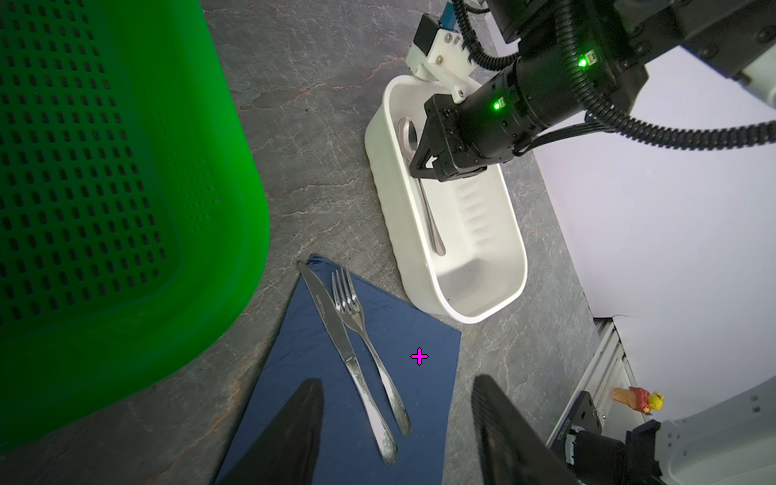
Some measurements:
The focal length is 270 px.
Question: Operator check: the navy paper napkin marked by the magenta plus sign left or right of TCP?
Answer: Right

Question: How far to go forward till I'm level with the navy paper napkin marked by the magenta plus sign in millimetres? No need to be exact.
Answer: 146 mm

